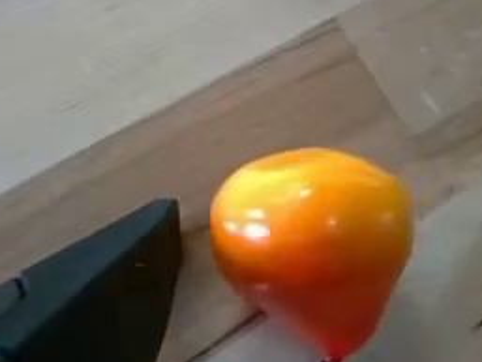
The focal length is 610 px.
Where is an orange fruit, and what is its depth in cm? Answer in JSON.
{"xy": [314, 242], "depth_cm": 8.7}
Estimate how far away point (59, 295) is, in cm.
7.0
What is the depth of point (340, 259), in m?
0.088
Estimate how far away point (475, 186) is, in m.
0.120
